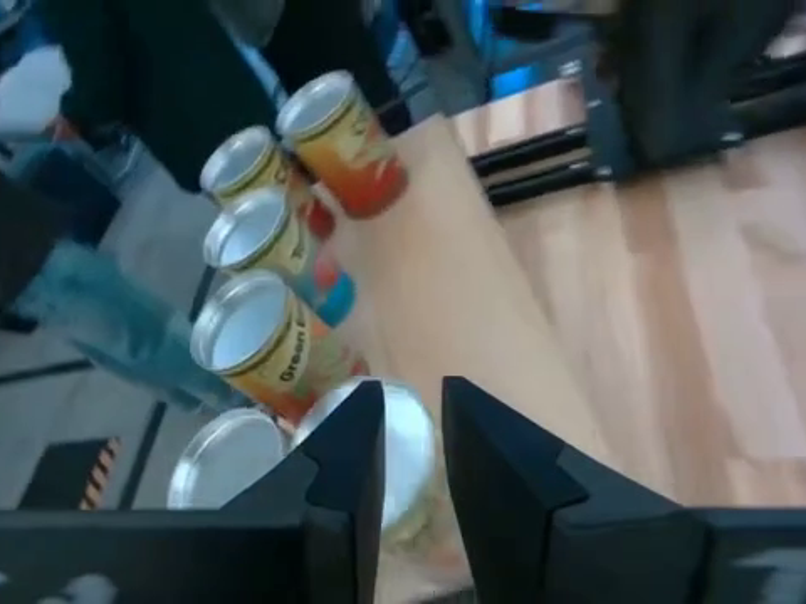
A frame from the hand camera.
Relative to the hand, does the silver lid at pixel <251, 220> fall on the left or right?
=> left
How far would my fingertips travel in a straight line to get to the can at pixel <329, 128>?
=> approx. 31.2 centimetres
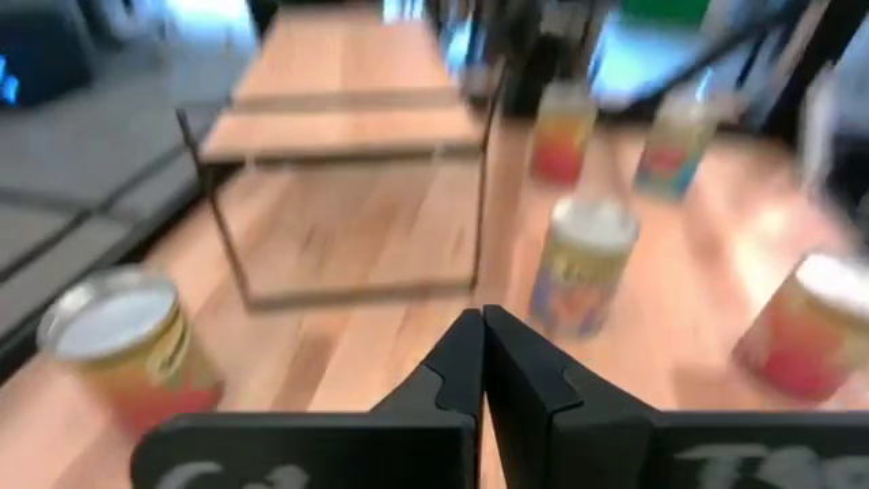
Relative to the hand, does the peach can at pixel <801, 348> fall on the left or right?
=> right
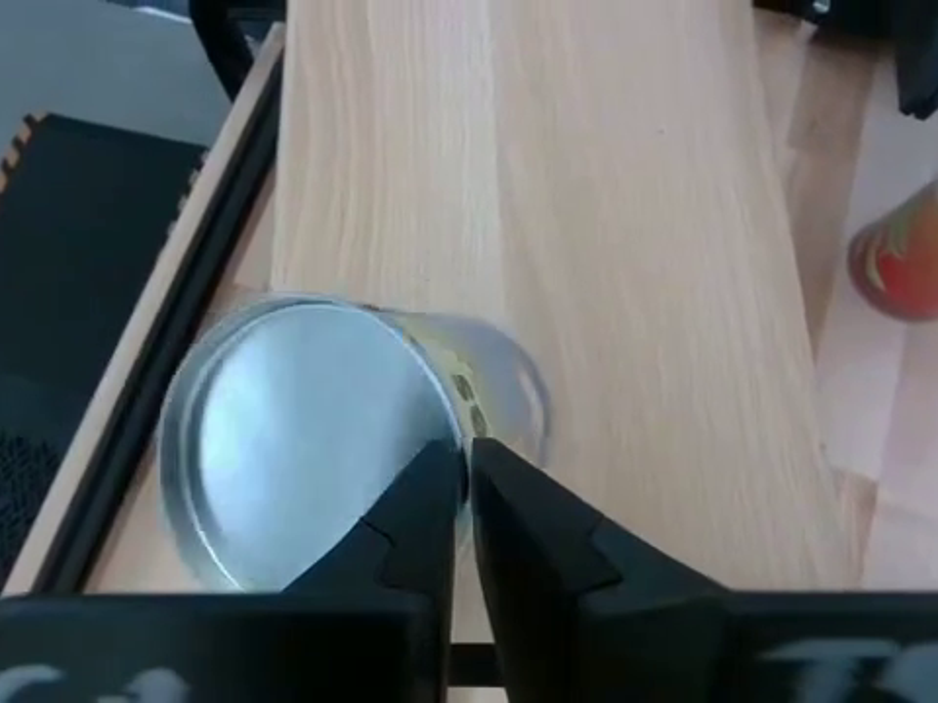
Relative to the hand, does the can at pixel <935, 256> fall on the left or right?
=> right
